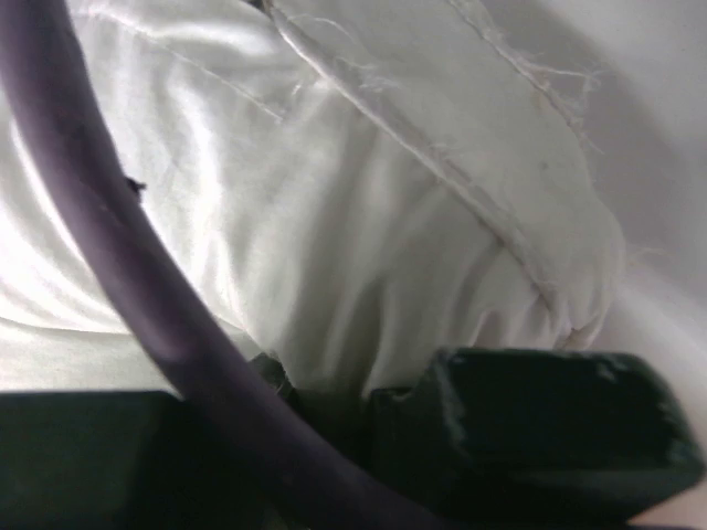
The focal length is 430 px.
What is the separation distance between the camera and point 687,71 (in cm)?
10.7

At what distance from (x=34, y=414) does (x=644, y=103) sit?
0.479 ft

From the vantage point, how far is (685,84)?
109 millimetres

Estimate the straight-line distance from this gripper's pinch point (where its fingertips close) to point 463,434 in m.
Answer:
0.12

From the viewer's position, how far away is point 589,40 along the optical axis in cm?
12.0

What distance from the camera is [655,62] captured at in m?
0.11

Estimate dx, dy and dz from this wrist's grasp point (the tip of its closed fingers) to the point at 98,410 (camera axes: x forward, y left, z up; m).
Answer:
(-0.117, 0.015, 0.005)

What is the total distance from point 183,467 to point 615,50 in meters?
0.14

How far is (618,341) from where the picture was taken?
15.9 cm

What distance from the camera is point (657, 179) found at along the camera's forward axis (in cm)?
12.4

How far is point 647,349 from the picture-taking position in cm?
15.4

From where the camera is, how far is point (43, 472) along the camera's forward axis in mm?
30

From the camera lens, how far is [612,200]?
0.450ft

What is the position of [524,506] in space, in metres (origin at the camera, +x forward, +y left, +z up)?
(0.029, -0.011, -0.016)

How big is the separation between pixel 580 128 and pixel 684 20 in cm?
3.4

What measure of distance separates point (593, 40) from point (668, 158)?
0.04m

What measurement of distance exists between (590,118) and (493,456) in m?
0.13

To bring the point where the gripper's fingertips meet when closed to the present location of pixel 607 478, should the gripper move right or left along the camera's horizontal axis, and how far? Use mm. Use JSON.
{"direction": "right", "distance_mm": 22}

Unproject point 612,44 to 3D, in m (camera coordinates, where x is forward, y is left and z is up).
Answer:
(0.117, -0.070, 0.061)

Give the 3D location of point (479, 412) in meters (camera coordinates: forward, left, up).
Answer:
(0.032, -0.009, -0.011)
